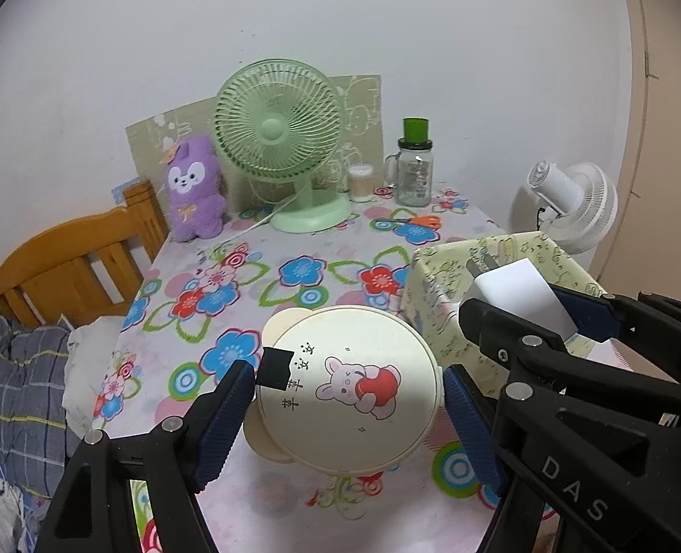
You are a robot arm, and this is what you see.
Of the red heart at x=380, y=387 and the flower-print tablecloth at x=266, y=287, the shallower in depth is the red heart.
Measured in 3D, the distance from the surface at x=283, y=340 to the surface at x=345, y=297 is 285 mm.
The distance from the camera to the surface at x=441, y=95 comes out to 593 mm.
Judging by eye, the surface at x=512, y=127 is 659 mm from the camera.
